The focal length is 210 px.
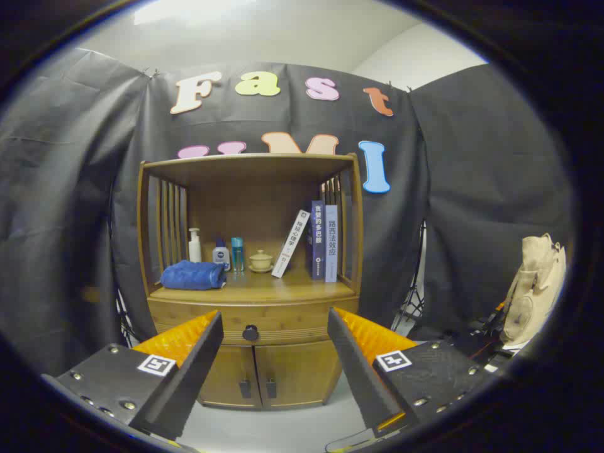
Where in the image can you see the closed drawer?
(250, 319)

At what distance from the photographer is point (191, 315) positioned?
15.77 inches

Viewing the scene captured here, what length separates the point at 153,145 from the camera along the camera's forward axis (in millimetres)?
714

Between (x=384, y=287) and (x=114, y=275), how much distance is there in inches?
53.70

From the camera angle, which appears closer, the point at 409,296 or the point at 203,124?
the point at 203,124

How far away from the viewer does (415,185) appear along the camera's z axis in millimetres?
1036

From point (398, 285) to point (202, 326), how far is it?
1.22m

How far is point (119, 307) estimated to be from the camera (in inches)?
24.03

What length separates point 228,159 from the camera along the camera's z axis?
0.44 meters

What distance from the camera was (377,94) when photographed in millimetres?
1020

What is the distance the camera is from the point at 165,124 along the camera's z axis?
2.388ft

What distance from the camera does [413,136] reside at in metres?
1.05

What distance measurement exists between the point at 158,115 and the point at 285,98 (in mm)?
670

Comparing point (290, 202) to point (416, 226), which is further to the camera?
point (416, 226)

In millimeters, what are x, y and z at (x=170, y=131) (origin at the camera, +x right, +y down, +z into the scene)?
(-610, -542, 738)

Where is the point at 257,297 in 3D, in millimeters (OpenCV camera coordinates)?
(-107, 200, 470)

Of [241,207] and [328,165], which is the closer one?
[328,165]

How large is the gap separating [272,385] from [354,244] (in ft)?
1.86

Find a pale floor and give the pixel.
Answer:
[277,428]
